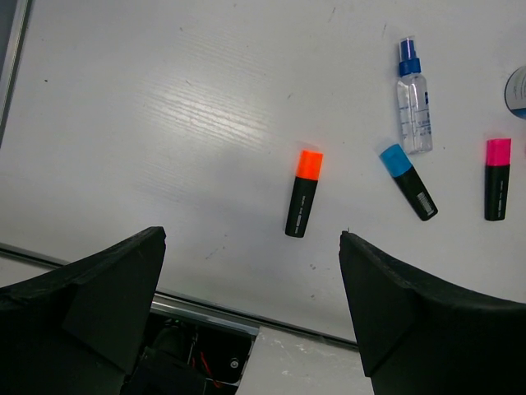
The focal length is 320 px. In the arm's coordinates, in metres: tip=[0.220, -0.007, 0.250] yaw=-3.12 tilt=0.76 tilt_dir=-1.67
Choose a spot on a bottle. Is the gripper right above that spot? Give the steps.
Bottle: at (412, 86)
Spot straight below the gripper: (236, 188)
Offset right in the image: about 0.198 m
Offset up in the image: about 0.119 m
Image right, in the arm's axes = (cos(yaw), sin(yaw)) = (cos(-3.12), sin(-3.12)) = (-1.000, -0.022)
Image up, in the arm's axes = (-sin(yaw), cos(yaw)) = (0.022, -1.000)
Move = offset right * image right + offset up * image up = 0.198 * (-1.000, -0.022) + 0.119 * (0.022, -1.000) = (-0.195, -0.123) m
Goal = tip + move = (0.220, -0.007) + (-0.195, -0.123) = (0.025, -0.130) m
Distance to move = sqrt((-0.195)^2 + (-0.123)^2) = 0.231 m
Lined up (within 0.02 m)? 0.231 >= 0.02, so no
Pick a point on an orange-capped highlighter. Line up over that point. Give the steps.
Orange-capped highlighter: at (306, 183)
Spot straight below the gripper: (236, 188)
Offset right in the image: about 0.081 m
Offset up in the image: about 0.008 m
Image right, in the arm's axes = (cos(yaw), sin(yaw)) = (cos(-3.12), sin(-3.12)) = (-1.000, -0.022)
Image up, in the arm's axes = (-sin(yaw), cos(yaw)) = (0.022, -1.000)
Move = offset right * image right + offset up * image up = 0.081 * (-1.000, -0.022) + 0.008 * (0.022, -1.000) = (-0.081, -0.010) m
Goal = tip + move = (0.220, -0.007) + (-0.081, -0.010) = (0.139, -0.017) m
Distance to move = sqrt((-0.081)^2 + (-0.010)^2) = 0.082 m
Lined up before the move (within 0.02 m)? 0.082 >= 0.02, so no
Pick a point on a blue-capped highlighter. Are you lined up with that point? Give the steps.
Blue-capped highlighter: at (395, 160)
Spot straight below the gripper: (236, 188)
Offset right in the image: about 0.190 m
Offset up in the image: about 0.036 m
Image right, in the arm's axes = (cos(yaw), sin(yaw)) = (cos(-3.12), sin(-3.12)) = (-1.000, -0.022)
Image up, in the arm's axes = (-sin(yaw), cos(yaw)) = (0.022, -1.000)
Move = offset right * image right + offset up * image up = 0.190 * (-1.000, -0.022) + 0.036 * (0.022, -1.000) = (-0.189, -0.040) m
Goal = tip + move = (0.220, -0.007) + (-0.189, -0.040) = (0.031, -0.047) m
Distance to move = sqrt((-0.189)^2 + (-0.040)^2) = 0.193 m
Lined up (within 0.02 m)? 0.193 >= 0.02, so no
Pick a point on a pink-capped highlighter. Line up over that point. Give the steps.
Pink-capped highlighter: at (499, 147)
Spot straight below the gripper: (236, 188)
Offset right in the image: about 0.324 m
Offset up in the image: about 0.053 m
Image right, in the arm's axes = (cos(yaw), sin(yaw)) = (cos(-3.12), sin(-3.12)) = (-1.000, -0.022)
Image up, in the arm's axes = (-sin(yaw), cos(yaw)) = (0.022, -1.000)
Move = offset right * image right + offset up * image up = 0.324 * (-1.000, -0.022) + 0.053 * (0.022, -1.000) = (-0.323, -0.060) m
Goal = tip + move = (0.220, -0.007) + (-0.323, -0.060) = (-0.103, -0.067) m
Distance to move = sqrt((-0.323)^2 + (-0.060)^2) = 0.329 m
Lined up before the move (within 0.02 m)? 0.329 >= 0.02, so no
